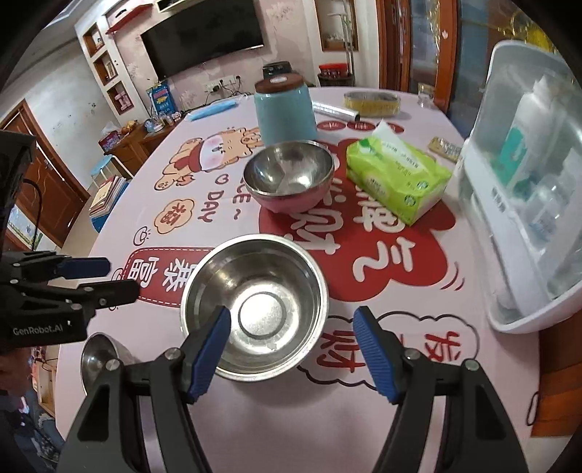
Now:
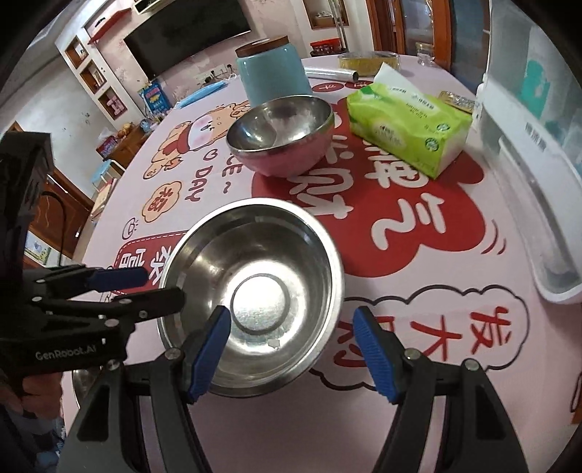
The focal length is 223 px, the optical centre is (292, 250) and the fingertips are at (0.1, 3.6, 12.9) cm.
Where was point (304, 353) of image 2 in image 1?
[295, 354]
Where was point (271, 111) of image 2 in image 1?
[282, 153]
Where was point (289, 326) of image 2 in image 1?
[284, 333]
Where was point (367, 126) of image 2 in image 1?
[360, 176]
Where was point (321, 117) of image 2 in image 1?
[324, 168]
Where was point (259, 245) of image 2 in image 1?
[265, 270]
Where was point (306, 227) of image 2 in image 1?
[304, 263]
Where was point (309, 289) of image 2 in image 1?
[302, 307]
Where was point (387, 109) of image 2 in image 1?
[378, 165]
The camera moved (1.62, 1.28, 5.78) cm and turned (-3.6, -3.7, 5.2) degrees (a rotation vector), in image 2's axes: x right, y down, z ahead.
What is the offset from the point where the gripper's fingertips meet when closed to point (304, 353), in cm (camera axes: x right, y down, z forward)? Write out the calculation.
Match in image 1: (295, 354)
Lens distortion: too large to triangulate
Depth by eye ≈ 12.0 cm
Right of the camera ≈ 0.7 cm
Down from the camera ≈ 6.0 cm
Offset = (right, down, depth) - fingertips = (0.7, 6.0, 12.0) - (0.1, 3.6, 12.9) = (0.6, 2.4, -0.9) cm
Is that point where the fingertips would close? no
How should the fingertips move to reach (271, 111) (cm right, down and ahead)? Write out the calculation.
Match in image 1: (282, 153)
Lens distortion: too large to triangulate
Depth by eye ≈ 23.5 cm
Right of the camera ≈ -2.5 cm
Down from the camera ≈ -17.2 cm
Offset = (right, down, depth) - fingertips = (-2.5, -17.2, 23.5) - (0.1, 3.6, 12.9) = (-2.6, -20.8, 10.6) cm
Is that point where the fingertips would close? no
